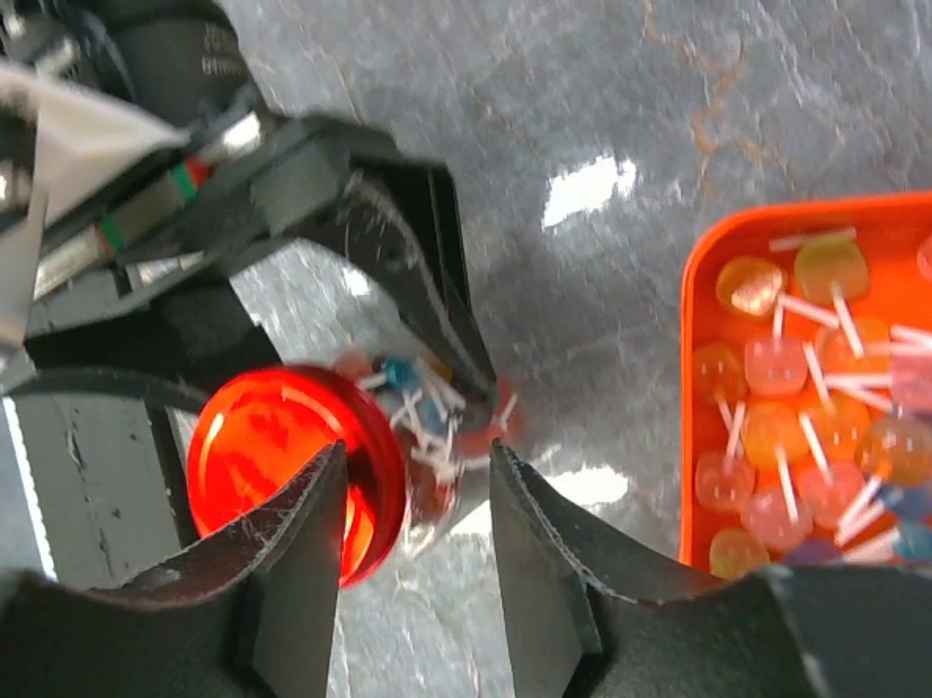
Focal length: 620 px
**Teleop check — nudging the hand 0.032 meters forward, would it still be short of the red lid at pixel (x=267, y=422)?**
nope

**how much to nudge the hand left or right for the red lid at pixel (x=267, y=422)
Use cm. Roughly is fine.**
left by 4 centimeters

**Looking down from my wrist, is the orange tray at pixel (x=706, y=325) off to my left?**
nope

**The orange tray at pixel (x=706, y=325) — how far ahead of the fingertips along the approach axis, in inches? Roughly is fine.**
3 inches

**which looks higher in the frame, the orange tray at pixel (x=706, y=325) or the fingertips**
the orange tray at pixel (x=706, y=325)

